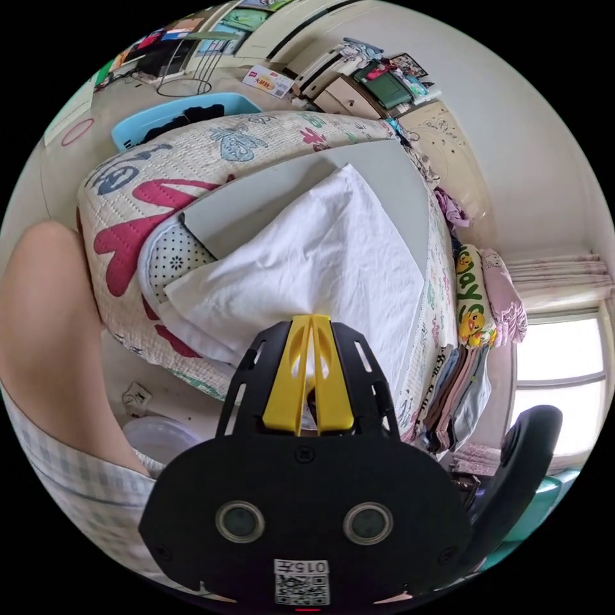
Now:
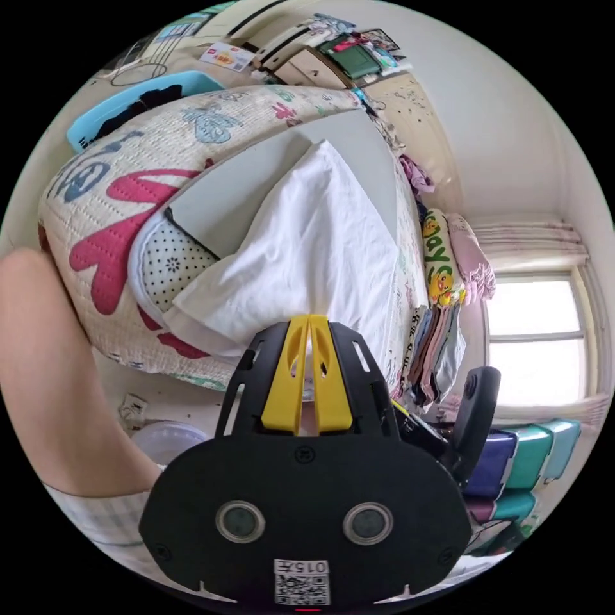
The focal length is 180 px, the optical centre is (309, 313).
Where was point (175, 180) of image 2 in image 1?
[195, 190]
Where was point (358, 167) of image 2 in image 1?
[387, 194]
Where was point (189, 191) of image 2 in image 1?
[204, 201]
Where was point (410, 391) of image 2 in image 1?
[424, 436]
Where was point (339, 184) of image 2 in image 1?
[360, 207]
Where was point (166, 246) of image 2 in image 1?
[173, 246]
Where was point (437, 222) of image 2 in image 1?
[470, 258]
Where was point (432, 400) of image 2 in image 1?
[446, 448]
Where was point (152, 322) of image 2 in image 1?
[152, 312]
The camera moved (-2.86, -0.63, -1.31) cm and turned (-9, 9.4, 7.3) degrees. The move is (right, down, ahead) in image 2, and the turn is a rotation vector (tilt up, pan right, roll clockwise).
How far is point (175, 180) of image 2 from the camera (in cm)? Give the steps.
Match in image 1: (195, 190)
Lens distortion: too large to triangulate
Estimated depth ≈ 9.7 cm
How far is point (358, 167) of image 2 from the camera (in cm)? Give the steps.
Match in image 1: (387, 194)
Lens distortion: too large to triangulate
Estimated depth ≈ 35.2 cm
